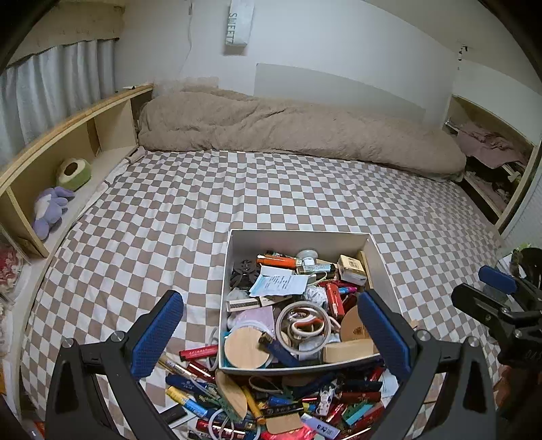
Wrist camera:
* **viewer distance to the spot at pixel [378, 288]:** 383 millimetres
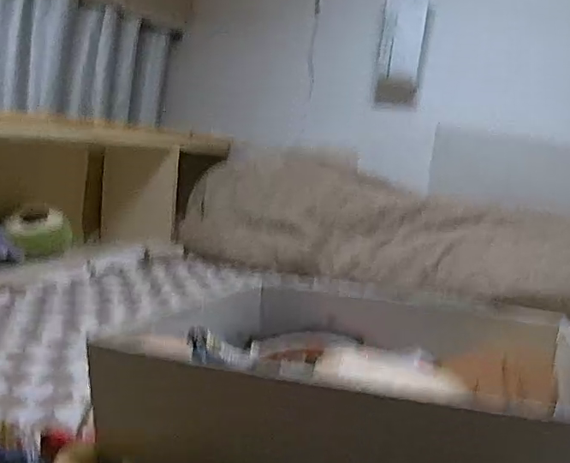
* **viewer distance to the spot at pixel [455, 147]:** 1381 millimetres
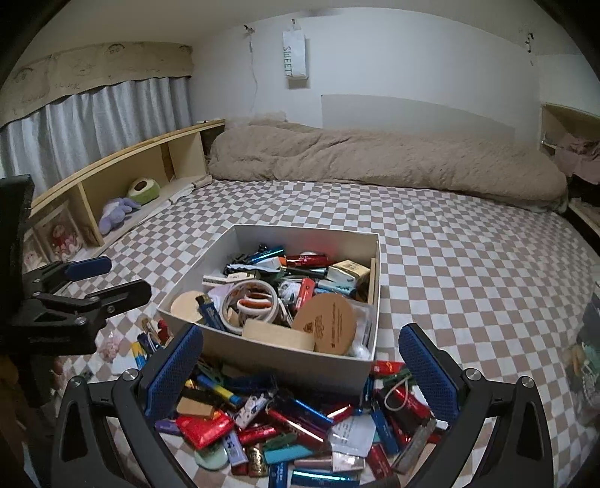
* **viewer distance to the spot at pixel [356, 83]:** 943 millimetres
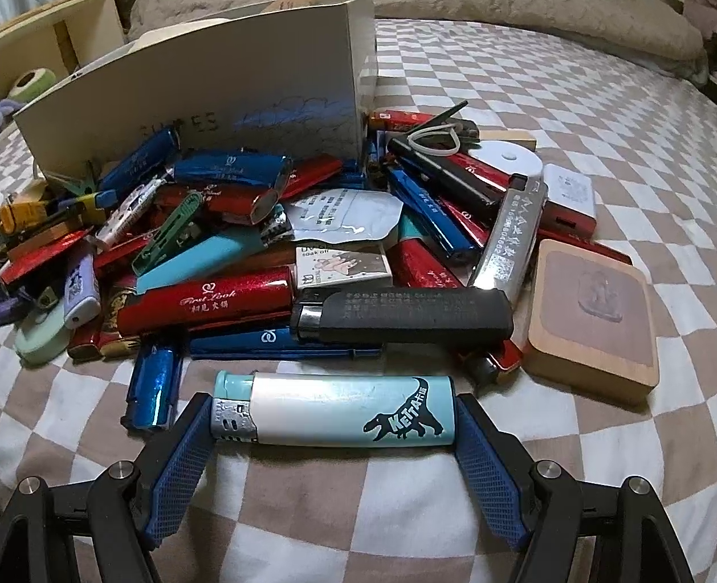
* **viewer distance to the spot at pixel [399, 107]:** 303 millimetres
